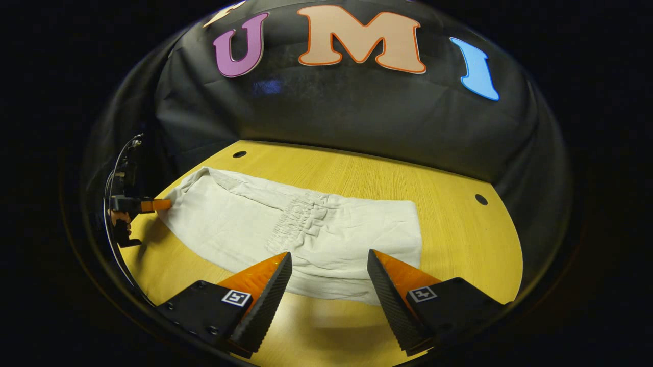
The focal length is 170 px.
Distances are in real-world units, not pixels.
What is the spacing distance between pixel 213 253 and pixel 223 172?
30.8 centimetres

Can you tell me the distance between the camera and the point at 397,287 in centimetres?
7.9

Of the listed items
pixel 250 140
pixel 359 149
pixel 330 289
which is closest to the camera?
pixel 330 289

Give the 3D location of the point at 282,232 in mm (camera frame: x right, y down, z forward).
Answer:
(-73, 84, 252)

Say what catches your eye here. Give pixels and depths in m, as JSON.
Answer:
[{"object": "gathered waist", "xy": [301, 219], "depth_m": 0.272}, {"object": "trousers", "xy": [229, 224], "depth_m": 0.292}]

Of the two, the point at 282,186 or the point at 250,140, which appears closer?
the point at 282,186

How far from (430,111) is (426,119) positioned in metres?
0.031

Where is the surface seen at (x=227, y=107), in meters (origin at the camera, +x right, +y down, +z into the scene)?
(-0.428, -0.391, 0.522)

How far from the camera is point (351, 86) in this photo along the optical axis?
0.390 metres

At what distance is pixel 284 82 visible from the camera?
0.420m

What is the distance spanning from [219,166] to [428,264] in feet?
2.399

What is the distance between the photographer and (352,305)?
174 mm

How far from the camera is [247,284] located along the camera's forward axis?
0.083 meters

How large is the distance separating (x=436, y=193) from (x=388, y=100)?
33.7 centimetres

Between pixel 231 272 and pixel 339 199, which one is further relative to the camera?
pixel 339 199

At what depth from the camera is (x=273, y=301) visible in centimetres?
8.0

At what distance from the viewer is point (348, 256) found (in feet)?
0.701

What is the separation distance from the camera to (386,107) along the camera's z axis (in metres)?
0.405
